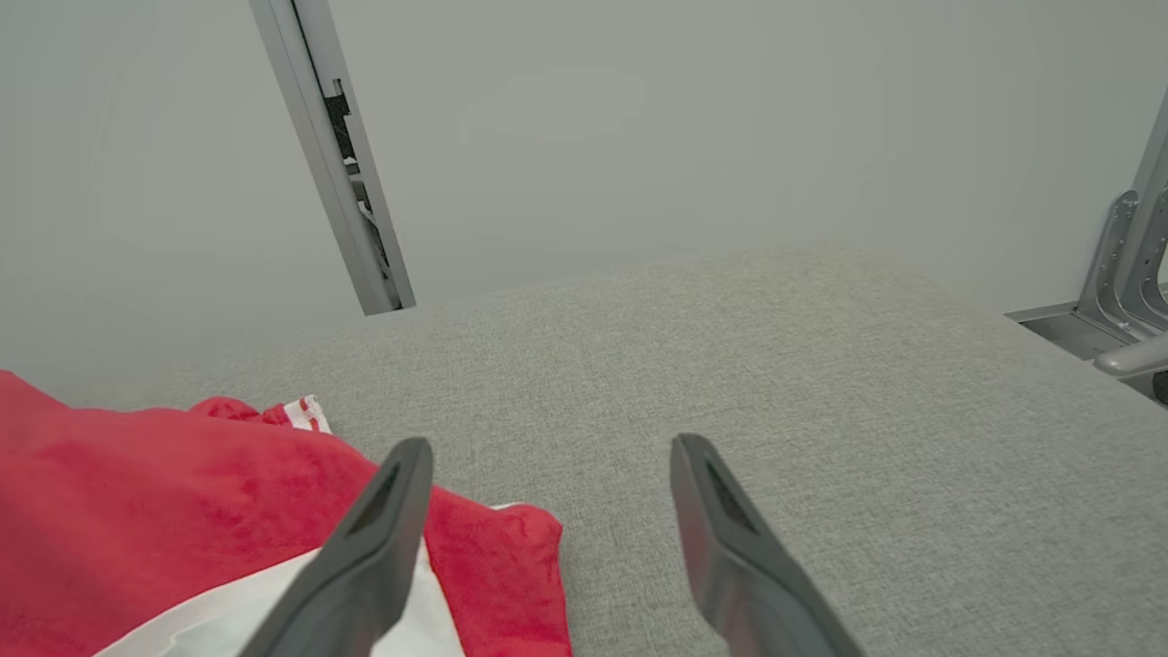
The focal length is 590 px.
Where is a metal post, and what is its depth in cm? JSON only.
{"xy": [318, 113], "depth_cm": 61.6}
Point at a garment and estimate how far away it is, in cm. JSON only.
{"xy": [76, 524], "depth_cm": 20.1}
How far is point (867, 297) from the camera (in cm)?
36.0
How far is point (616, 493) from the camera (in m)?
0.230
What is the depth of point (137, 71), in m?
0.569
